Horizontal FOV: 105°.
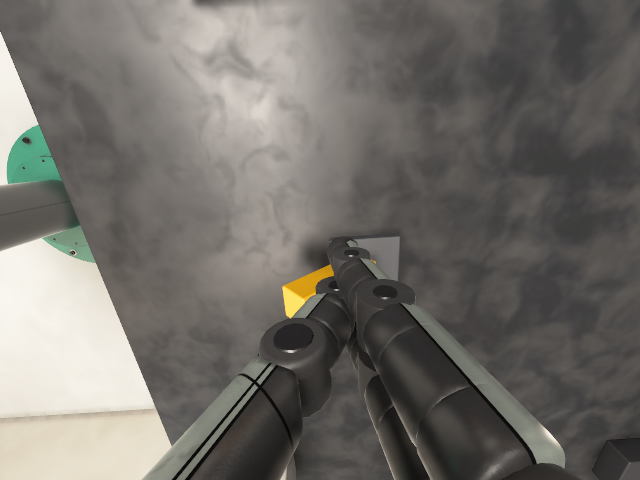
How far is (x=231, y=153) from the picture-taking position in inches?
8.83

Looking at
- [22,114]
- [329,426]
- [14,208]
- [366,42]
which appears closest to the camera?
[366,42]

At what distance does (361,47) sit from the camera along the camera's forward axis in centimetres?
19.9

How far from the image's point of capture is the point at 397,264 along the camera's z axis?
0.826 ft

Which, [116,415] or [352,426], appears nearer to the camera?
[352,426]

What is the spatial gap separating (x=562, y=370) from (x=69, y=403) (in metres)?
2.119

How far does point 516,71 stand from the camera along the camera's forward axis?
20.6cm

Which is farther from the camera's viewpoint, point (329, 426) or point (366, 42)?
point (329, 426)

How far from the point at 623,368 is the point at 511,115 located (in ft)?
1.216

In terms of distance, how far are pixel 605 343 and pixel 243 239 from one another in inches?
17.81

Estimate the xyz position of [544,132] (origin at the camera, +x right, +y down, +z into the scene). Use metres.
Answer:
(0.201, -0.096, 0.223)

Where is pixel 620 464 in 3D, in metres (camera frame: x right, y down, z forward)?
(0.427, 0.319, 0.353)

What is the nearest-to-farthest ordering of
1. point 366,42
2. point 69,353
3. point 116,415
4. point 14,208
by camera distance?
point 366,42 < point 14,208 < point 69,353 < point 116,415

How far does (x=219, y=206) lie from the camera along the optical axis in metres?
0.241

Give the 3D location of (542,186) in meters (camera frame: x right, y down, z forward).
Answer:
(0.214, -0.052, 0.239)

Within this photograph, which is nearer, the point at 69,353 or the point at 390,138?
the point at 390,138

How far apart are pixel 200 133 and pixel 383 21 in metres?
0.174

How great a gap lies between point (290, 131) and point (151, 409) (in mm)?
1812

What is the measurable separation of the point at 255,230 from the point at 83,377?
5.715 ft

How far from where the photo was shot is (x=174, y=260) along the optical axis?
0.851 feet

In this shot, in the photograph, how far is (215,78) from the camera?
0.670ft

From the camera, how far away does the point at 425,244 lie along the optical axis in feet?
0.846

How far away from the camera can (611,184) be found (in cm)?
23.9
